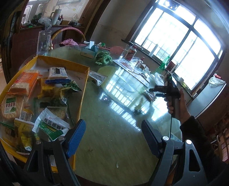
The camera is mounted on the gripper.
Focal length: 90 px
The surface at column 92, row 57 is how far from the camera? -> roughly 45 centimeters
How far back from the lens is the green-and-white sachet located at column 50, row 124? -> roughly 13 centimeters
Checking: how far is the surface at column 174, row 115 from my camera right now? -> roughly 30 centimeters
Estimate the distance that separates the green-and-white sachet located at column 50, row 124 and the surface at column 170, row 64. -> roughly 182 centimeters
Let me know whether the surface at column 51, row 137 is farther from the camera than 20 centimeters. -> no
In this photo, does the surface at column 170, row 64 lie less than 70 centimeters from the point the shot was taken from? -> no
